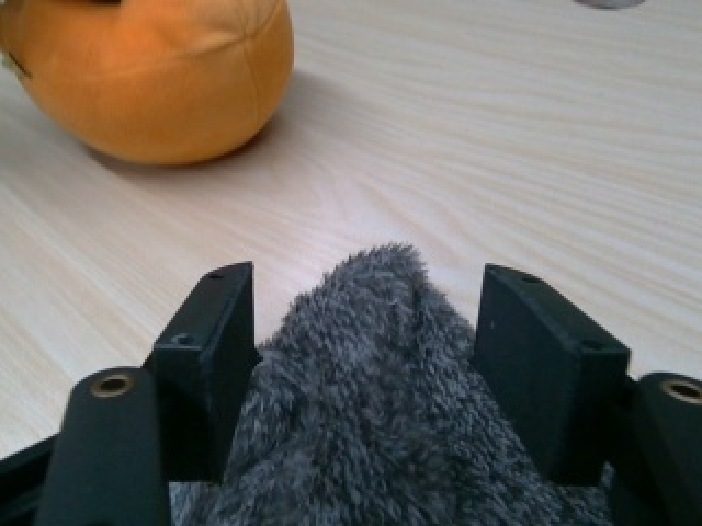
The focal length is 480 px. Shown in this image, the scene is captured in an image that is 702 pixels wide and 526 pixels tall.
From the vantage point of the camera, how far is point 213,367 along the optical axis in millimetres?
71

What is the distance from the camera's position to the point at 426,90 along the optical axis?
0.288 m

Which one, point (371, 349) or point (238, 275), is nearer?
point (238, 275)

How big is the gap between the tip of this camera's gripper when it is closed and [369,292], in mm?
39

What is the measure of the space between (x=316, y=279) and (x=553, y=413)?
134mm

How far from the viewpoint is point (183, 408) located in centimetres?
7.0

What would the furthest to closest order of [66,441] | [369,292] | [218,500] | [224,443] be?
[369,292] → [218,500] → [224,443] → [66,441]

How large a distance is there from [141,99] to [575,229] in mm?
195

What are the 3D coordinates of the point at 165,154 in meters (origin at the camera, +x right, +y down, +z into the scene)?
(-0.091, -0.054, 0.229)

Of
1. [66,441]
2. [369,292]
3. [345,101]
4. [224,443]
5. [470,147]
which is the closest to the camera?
[66,441]

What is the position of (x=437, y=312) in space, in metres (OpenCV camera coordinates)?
(0.027, 0.016, 0.153)

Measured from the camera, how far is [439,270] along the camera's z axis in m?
0.199

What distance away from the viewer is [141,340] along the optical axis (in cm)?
18.6

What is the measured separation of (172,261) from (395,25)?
0.806ft

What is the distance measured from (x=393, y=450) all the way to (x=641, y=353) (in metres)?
0.101

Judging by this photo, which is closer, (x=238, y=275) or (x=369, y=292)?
(x=238, y=275)

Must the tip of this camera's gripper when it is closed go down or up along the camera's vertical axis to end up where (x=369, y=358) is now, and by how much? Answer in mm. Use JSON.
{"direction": "down", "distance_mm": 21}

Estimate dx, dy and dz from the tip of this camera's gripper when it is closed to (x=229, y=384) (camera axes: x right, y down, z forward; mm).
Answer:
(-22, 15, -32)

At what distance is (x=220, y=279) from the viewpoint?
0.095 m

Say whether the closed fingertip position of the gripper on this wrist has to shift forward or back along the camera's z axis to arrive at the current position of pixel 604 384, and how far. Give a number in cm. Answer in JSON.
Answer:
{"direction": "back", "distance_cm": 4.2}

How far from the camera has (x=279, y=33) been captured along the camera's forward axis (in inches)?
8.60

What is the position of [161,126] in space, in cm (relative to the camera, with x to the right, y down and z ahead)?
(-8.7, -6.3, 21.2)

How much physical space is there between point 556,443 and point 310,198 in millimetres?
178

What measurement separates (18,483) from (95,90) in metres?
0.186

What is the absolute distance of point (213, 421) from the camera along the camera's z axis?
2.83 inches

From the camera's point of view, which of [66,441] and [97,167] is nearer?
[66,441]

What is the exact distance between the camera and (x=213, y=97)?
212 mm
